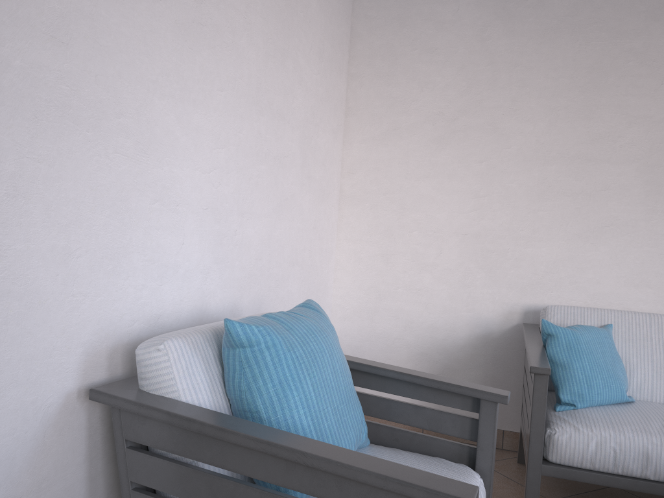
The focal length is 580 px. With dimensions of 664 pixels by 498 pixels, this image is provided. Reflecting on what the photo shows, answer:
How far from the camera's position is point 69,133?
3.85ft

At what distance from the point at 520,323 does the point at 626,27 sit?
1.50 metres

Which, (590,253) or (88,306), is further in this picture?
(590,253)

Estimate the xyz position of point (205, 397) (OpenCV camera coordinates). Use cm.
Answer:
(-28, 33, 127)

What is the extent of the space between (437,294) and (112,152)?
201cm

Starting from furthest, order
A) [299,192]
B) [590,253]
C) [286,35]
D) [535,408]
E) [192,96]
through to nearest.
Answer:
1. [590,253]
2. [299,192]
3. [286,35]
4. [535,408]
5. [192,96]

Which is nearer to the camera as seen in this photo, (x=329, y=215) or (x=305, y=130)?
(x=305, y=130)

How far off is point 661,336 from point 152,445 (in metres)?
2.20

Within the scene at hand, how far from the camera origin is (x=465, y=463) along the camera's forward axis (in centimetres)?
169

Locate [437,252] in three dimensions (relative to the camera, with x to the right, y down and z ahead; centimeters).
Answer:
(54, 2, 297)

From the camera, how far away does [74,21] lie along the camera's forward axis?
1166 mm

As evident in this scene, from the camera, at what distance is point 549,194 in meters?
2.82

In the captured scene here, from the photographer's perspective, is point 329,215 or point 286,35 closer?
point 286,35

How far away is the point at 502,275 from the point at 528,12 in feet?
4.30

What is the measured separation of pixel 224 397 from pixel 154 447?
0.20 meters

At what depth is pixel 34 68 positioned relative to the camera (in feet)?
3.54

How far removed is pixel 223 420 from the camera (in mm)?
1138

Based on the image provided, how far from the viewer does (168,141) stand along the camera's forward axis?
152 centimetres

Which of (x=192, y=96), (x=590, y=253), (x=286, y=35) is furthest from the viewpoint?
(x=590, y=253)

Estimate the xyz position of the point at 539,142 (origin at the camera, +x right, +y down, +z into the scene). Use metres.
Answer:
(1.02, -0.53, 2.83)

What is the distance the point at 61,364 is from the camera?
1202mm

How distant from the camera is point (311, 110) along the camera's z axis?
2.59 m

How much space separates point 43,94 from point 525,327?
2.26 metres
